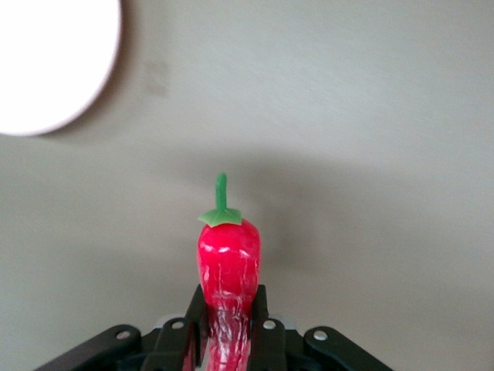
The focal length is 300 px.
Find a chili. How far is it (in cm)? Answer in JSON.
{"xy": [227, 259], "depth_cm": 13.2}
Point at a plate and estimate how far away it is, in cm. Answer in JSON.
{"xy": [45, 62], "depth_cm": 26.2}
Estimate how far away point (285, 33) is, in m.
0.24
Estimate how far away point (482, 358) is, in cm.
27.2
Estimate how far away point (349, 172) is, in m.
0.25
